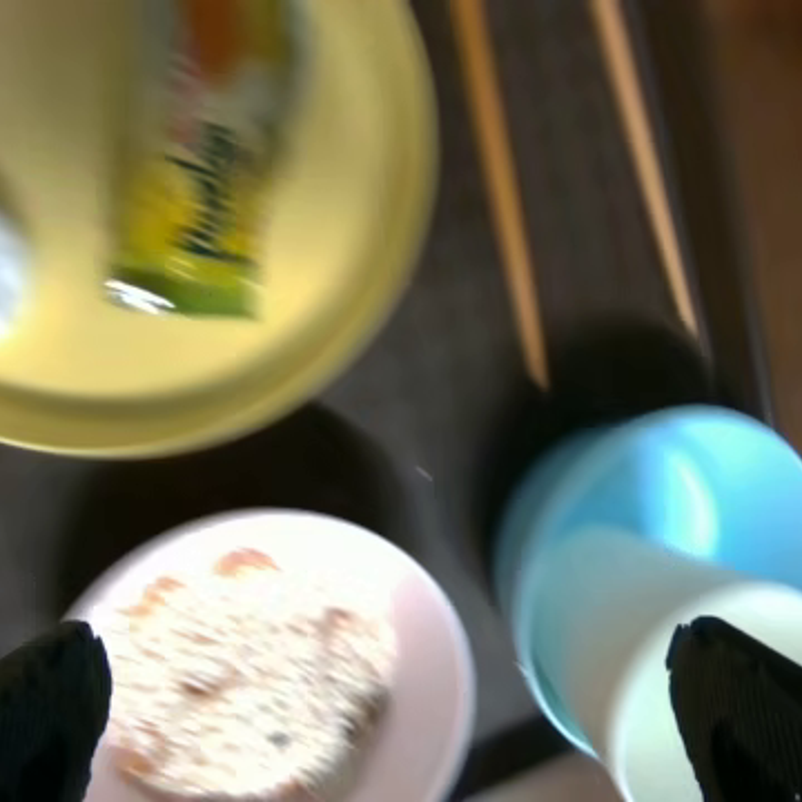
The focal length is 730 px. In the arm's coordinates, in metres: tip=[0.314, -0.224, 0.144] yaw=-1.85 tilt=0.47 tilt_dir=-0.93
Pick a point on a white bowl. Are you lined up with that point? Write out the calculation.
White bowl: at (313, 542)
Where the gripper would land: (250, 465)
Error right in the picture ~ 0.016 m
Error up in the picture ~ -0.019 m
Picture right, in the arm's axes = (cos(yaw), sin(yaw)) = (cos(-1.85), sin(-1.85)) = (-0.276, -0.961)
Picture up, in the arm's axes = (-sin(yaw), cos(yaw)) = (0.961, -0.276)
Move = error right * picture right + error up * picture up = 0.016 * (-0.276, -0.961) + (-0.019) * (0.961, -0.276) = (-0.023, -0.010) m
Goal = tip + move = (0.314, -0.224) + (-0.023, -0.010) = (0.291, -0.234) m
Distance to move = sqrt((-0.023)**2 + (-0.010)**2) = 0.025 m
Lined up (within 0.02 m)? 0.025 >= 0.02, so no
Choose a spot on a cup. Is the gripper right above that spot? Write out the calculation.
Cup: at (613, 589)
Where the gripper would land: (250, 465)
Error right in the picture ~ 0.098 m
Error up in the picture ~ -0.029 m
Picture right, in the arm's axes = (cos(yaw), sin(yaw)) = (cos(-1.85), sin(-1.85)) = (-0.276, -0.961)
Picture up, in the arm's axes = (-sin(yaw), cos(yaw)) = (0.961, -0.276)
Move = error right * picture right + error up * picture up = 0.098 * (-0.276, -0.961) + (-0.029) * (0.961, -0.276) = (-0.055, -0.086) m
Goal = tip + move = (0.314, -0.224) + (-0.055, -0.086) = (0.259, -0.310) m
Distance to move = sqrt((-0.055)**2 + (-0.086)**2) = 0.102 m
Lined up (within 0.02 m)? 0.102 >= 0.02, so no
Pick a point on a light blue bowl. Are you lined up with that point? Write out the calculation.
Light blue bowl: at (682, 477)
Where the gripper would land: (250, 465)
Error right in the picture ~ 0.161 m
Error up in the picture ~ -0.009 m
Picture right, in the arm's axes = (cos(yaw), sin(yaw)) = (cos(-1.85), sin(-1.85)) = (-0.276, -0.961)
Picture up, in the arm's axes = (-sin(yaw), cos(yaw)) = (0.961, -0.276)
Move = error right * picture right + error up * picture up = 0.161 * (-0.276, -0.961) + (-0.009) * (0.961, -0.276) = (-0.053, -0.152) m
Goal = tip + move = (0.314, -0.224) + (-0.053, -0.152) = (0.261, -0.376) m
Distance to move = sqrt((-0.053)**2 + (-0.152)**2) = 0.161 m
Lined up (within 0.02 m)? 0.161 >= 0.02, so no
